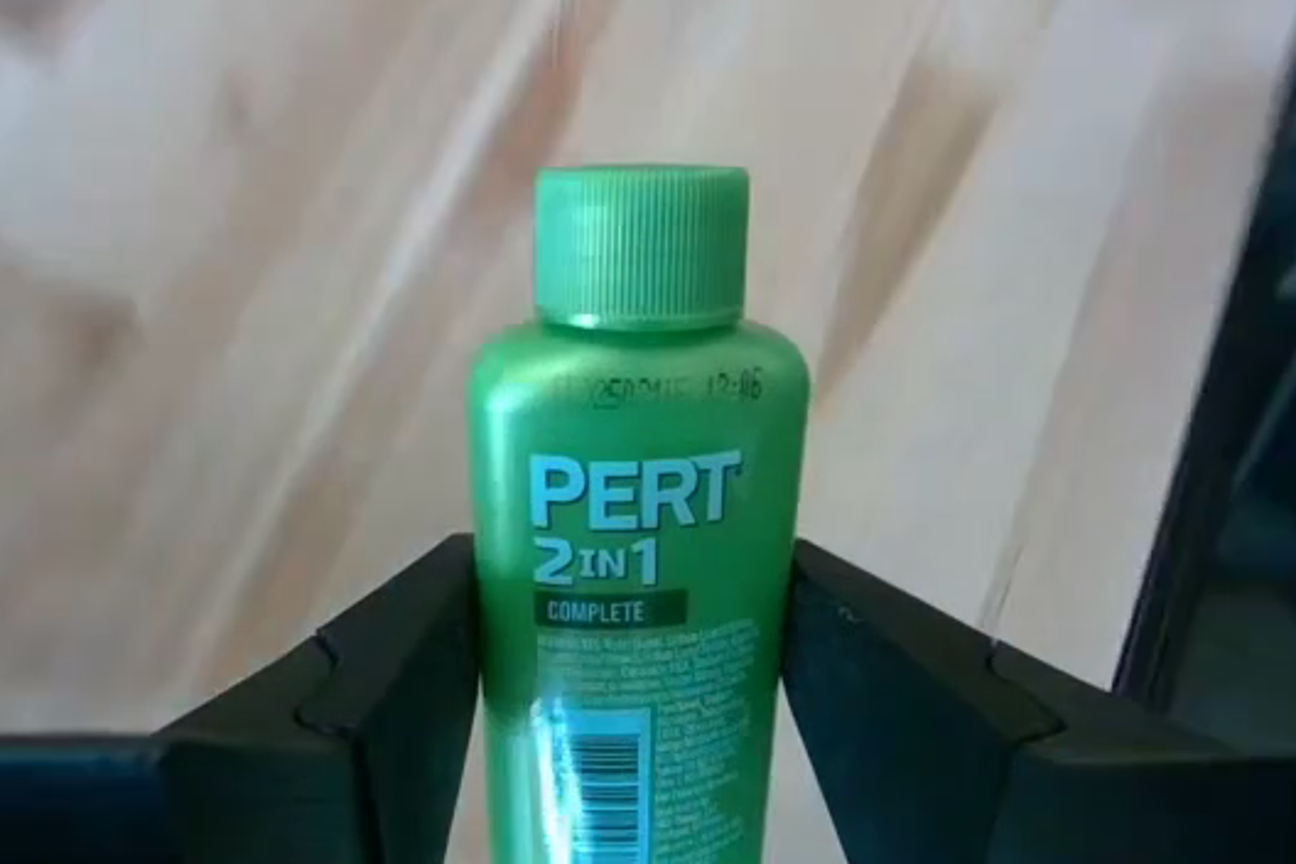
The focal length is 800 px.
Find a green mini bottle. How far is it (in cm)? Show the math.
Location: (622, 580)
Endpoints: (474, 519), (796, 519)
Size in pixels = 796 - 474 = 322 px
True size ≈ 3.6 cm
Depth = focal length * true size / size in pixels = 800 * 3.6 / 322 = 8.9 cm
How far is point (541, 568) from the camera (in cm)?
8.4
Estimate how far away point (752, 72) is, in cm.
21.2
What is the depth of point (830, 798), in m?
0.083
